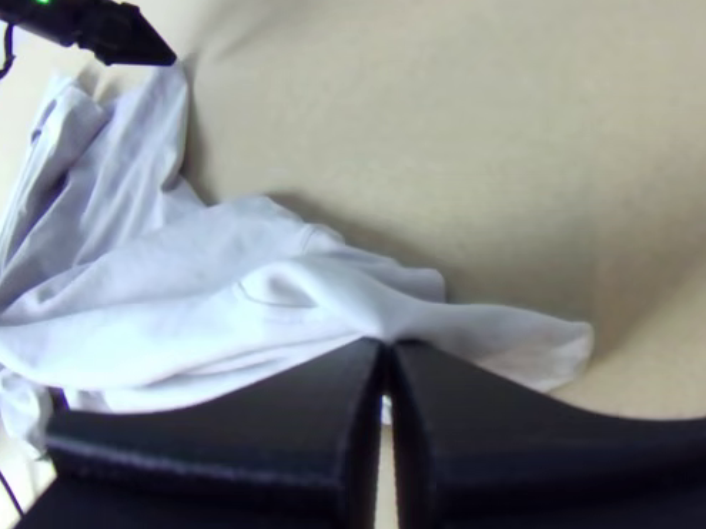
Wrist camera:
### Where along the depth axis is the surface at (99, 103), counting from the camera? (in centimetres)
44.4cm.

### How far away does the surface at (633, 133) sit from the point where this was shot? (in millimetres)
249mm.

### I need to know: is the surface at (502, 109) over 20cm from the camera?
Yes.

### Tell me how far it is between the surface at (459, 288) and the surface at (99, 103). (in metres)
0.412m.

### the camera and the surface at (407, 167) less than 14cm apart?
No.

